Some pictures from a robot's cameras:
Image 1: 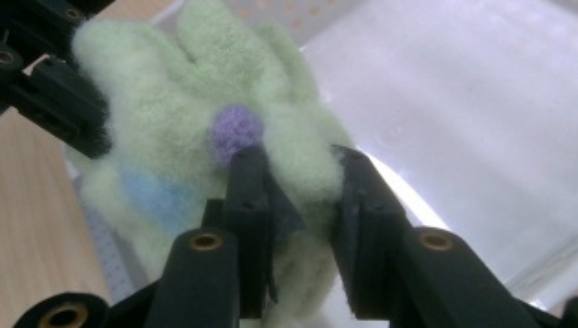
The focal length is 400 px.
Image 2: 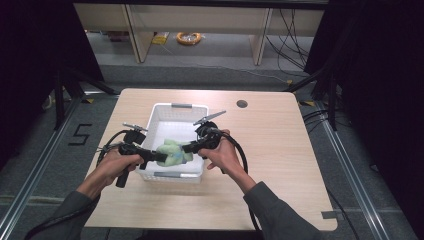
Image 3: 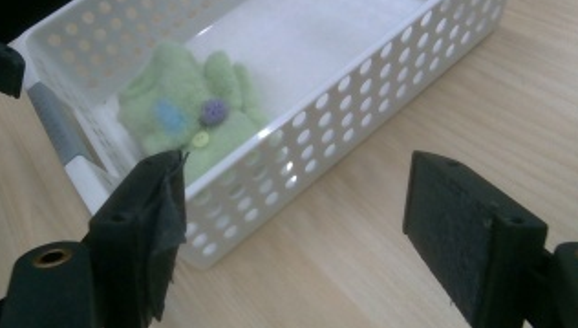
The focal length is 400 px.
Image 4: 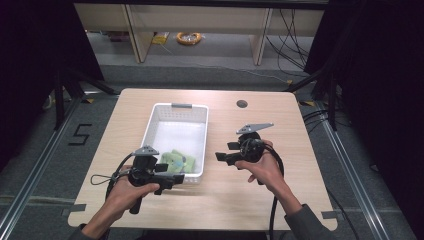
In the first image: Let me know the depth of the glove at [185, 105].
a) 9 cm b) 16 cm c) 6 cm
a
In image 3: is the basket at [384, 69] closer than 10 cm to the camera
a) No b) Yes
a
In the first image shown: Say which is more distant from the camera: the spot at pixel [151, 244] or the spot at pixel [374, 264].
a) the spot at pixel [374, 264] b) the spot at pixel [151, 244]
b
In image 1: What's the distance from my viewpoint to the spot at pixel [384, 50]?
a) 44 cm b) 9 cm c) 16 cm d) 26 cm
d
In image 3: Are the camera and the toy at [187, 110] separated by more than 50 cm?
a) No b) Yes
a
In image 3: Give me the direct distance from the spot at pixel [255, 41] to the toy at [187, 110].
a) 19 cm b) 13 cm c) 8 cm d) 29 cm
b
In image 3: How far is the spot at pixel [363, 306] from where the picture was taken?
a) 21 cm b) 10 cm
a
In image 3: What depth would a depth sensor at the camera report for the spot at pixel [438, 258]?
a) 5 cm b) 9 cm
b
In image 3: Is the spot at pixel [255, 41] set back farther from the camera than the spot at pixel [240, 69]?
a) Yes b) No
a
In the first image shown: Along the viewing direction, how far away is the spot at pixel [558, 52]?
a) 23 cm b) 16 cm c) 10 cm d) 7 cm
a
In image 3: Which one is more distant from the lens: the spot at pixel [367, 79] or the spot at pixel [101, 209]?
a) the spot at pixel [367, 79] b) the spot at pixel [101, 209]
a
